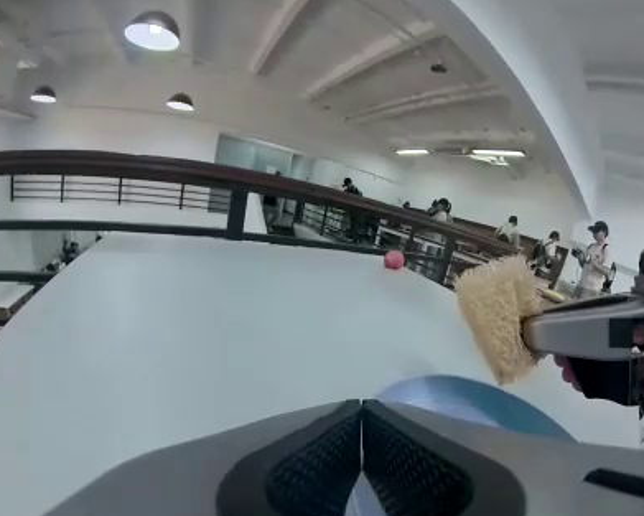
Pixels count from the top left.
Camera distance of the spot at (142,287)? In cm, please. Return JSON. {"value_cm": 39.1}
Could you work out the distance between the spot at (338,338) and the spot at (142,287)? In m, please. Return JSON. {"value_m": 0.345}
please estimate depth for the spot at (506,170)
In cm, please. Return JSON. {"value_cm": 460.1}
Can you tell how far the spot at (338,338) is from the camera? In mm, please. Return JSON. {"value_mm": 372}
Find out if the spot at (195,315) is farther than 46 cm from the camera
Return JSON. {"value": false}
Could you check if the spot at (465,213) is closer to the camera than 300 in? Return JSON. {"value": true}
